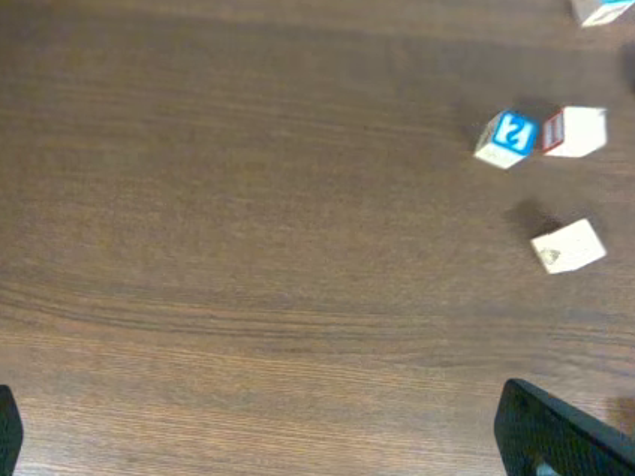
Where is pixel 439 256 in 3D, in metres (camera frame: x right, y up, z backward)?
(0.095, -0.015, -0.400)

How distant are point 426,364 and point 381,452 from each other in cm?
7.4

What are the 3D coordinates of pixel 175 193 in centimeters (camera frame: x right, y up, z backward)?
(-11.4, 3.6, -38.2)

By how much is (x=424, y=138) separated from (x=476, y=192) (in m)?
0.06

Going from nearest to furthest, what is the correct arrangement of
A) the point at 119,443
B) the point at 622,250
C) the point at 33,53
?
the point at 119,443, the point at 33,53, the point at 622,250

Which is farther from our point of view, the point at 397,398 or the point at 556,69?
the point at 556,69

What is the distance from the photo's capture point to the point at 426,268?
0.40 meters

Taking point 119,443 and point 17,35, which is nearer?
point 119,443

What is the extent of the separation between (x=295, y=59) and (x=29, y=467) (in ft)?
1.26

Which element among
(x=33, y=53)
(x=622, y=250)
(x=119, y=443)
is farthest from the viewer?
(x=622, y=250)

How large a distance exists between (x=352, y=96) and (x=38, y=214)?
27.5 centimetres

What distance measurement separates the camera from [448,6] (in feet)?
1.44

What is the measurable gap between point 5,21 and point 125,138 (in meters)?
0.15

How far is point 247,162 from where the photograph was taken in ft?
1.29

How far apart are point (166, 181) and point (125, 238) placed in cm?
5.6

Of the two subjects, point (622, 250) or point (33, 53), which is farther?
point (622, 250)

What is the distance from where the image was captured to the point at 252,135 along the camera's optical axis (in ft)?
1.30

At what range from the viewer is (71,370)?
350mm

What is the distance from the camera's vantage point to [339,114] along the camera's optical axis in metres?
0.41

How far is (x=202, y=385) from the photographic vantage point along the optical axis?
0.36 metres

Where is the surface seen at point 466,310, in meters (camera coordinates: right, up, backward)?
(0.115, -0.057, -0.395)

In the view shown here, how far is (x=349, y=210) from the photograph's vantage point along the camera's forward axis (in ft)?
1.30

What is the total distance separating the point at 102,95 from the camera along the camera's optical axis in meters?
0.39
